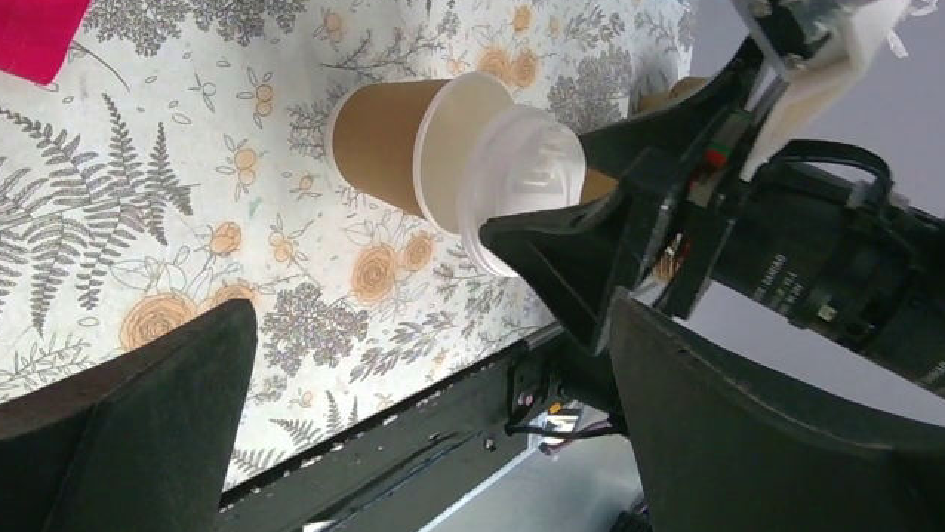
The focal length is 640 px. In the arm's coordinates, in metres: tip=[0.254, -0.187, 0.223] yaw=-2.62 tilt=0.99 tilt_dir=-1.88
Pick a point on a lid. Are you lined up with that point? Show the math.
Lid: at (525, 180)
Where the gripper would land if lowered straight down: (88, 178)
Gap right in the picture ≈ 0.159 m
Gap up in the picture ≈ -0.008 m
Picture right, in the arm's axes = (cos(yaw), sin(yaw)) = (cos(-2.62), sin(-2.62)) = (-0.867, -0.498)
Picture up, in the arm's axes = (-sin(yaw), cos(yaw)) = (0.498, -0.867)
Move = gap right × picture right + gap up × picture up = 0.159 × (-0.867, -0.498) + (-0.008) × (0.498, -0.867) = (-0.142, -0.072) m
Target = tip + move = (0.254, -0.187) + (-0.142, -0.072) = (0.112, -0.259) m
Length of the move = √((-0.142)² + (-0.072)²) = 0.159 m
Lined up (within 0.02 m)? 0.159 ≥ 0.02, so no
